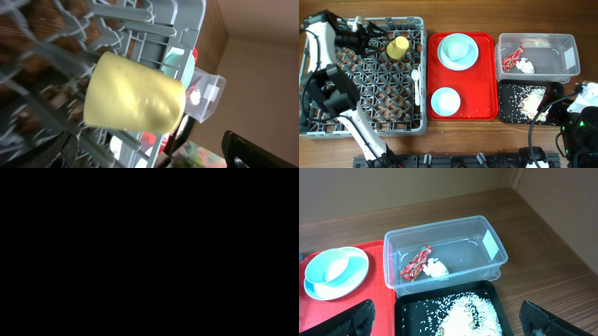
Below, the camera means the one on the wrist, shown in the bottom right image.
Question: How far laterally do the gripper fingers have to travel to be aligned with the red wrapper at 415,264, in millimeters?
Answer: left: 99 millimetres

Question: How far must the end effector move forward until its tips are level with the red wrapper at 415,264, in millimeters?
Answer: about 341 millimetres

